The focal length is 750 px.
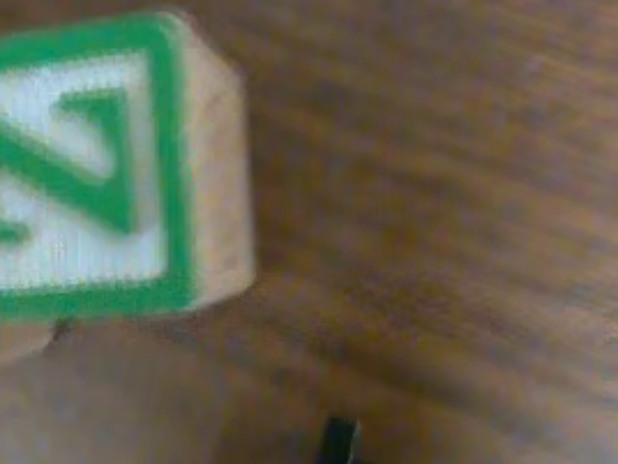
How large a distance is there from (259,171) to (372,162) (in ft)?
0.049

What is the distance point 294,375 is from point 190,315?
1.6cm

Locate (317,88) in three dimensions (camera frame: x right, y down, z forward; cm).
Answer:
(0.1, -1.9, 10.0)

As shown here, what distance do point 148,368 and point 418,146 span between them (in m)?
0.047

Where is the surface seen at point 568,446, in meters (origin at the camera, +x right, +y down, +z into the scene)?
(0.031, 0.027, 0.098)

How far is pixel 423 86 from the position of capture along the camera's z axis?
99 mm

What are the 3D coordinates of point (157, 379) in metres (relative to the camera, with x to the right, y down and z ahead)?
(-0.021, 0.021, 0.103)

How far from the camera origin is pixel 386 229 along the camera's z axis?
0.326ft

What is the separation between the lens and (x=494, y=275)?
0.098 metres

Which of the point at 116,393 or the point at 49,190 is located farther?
the point at 116,393

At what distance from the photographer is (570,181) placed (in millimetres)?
97

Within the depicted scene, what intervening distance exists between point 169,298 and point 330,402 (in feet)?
0.120

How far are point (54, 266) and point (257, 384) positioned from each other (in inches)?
1.50

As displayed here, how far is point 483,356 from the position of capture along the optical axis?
0.324 feet

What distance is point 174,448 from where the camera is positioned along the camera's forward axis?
0.103 metres

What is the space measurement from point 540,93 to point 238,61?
38mm

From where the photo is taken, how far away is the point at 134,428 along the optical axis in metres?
0.104

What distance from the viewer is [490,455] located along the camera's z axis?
0.325 ft

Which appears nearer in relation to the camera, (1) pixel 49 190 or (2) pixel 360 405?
(1) pixel 49 190

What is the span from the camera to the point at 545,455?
9.8 centimetres

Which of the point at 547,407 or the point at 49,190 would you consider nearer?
the point at 49,190
